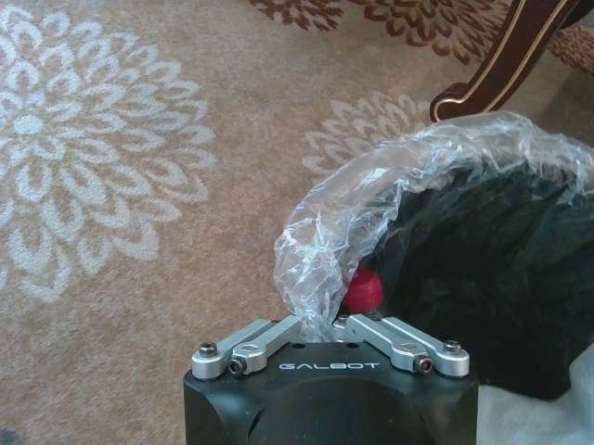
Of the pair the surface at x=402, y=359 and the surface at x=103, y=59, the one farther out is the surface at x=103, y=59.
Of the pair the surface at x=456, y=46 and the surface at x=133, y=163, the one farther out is the surface at x=456, y=46.
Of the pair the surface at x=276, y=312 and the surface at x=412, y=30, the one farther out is the surface at x=412, y=30.
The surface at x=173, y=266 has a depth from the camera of forty-two centimetres.
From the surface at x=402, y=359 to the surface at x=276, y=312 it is thirty centimetres.
